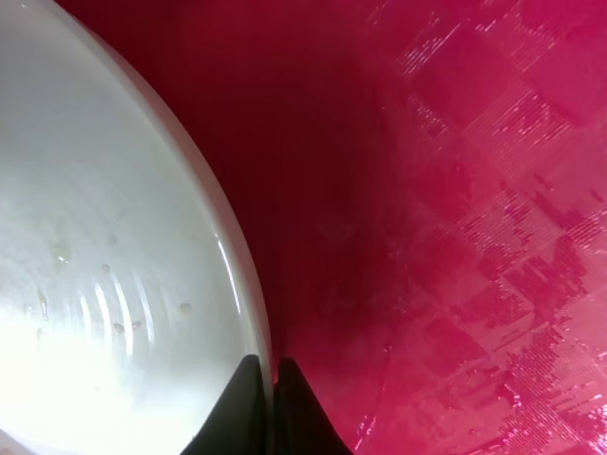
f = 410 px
Estimate how far from the lens the point at [146, 38] is.
Answer:
8.5 centimetres
Estimate how far from the lens the point at [264, 28] is.
Answer:
7.8 centimetres
Estimate how far from the lens the point at [543, 369] is.
Answer:
8.6 centimetres
Estimate how far from the lens the point at [578, 86] is.
Answer:
6.8 centimetres
Estimate how far from the lens the point at [159, 268] is.
Answer:
10.1 centimetres
Estimate how far from the lens the point at [521, 384] is.
Answer:
8.8 centimetres
What is the distance between the camera and the point at [253, 345]?
Answer:
10.2 centimetres
